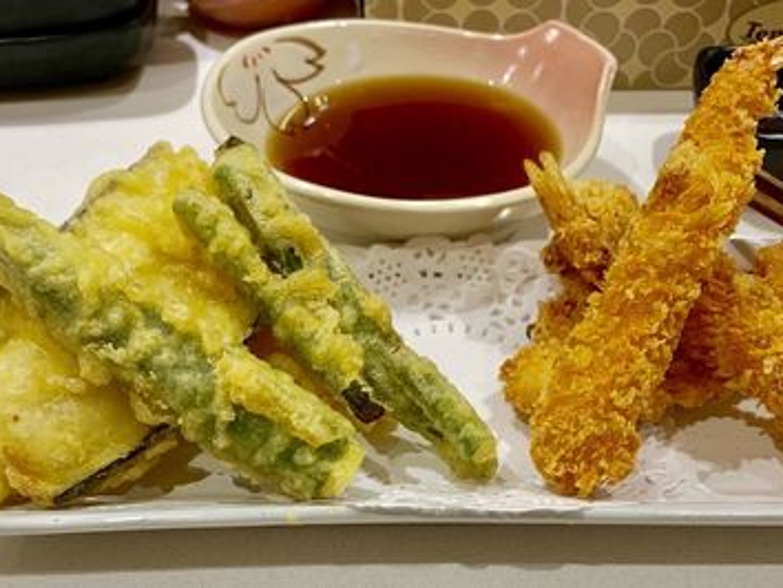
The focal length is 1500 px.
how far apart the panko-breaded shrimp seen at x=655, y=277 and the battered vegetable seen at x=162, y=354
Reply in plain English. The estimated distance from the battered vegetable seen at x=162, y=354 to the panko-breaded shrimp seen at x=655, y=277 is 118mm.
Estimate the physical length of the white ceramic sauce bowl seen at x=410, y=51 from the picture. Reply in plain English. The longest side of the white ceramic sauce bowl seen at x=410, y=51 is approximately 122mm.
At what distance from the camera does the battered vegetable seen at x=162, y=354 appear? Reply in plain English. The range from the camera to the battered vegetable seen at x=162, y=354 is 336mm.
